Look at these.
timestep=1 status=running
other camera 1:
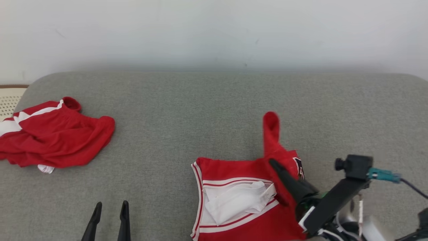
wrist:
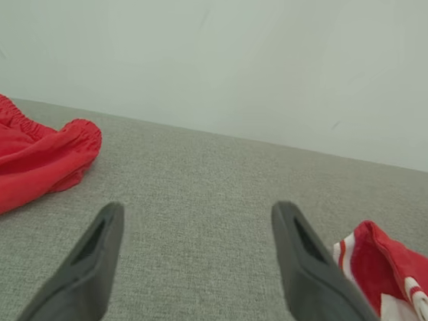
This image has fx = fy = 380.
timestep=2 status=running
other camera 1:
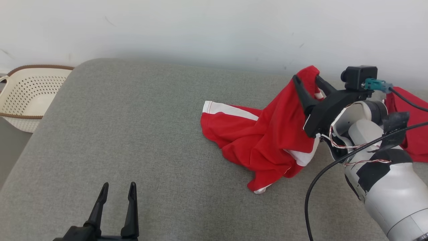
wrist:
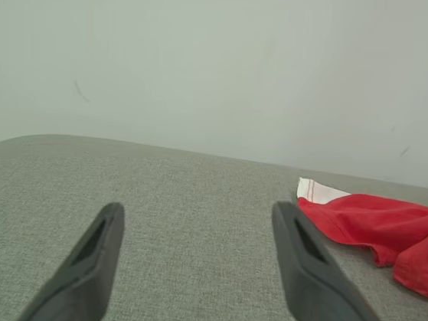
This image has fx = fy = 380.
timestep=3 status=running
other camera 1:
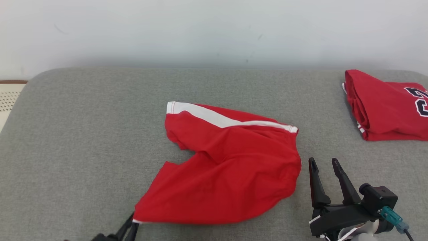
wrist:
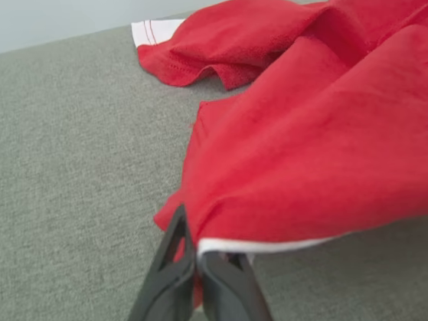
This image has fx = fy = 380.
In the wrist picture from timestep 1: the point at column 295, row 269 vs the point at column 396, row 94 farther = point at column 396, row 94
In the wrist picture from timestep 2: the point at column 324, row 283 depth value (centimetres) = 7.9
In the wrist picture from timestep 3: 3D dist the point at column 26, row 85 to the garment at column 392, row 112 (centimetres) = 25.7
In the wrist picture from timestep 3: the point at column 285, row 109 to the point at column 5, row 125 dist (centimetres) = 18.7
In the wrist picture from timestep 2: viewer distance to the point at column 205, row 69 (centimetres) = 61.0
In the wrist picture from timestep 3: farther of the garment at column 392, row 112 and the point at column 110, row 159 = point at column 110, row 159
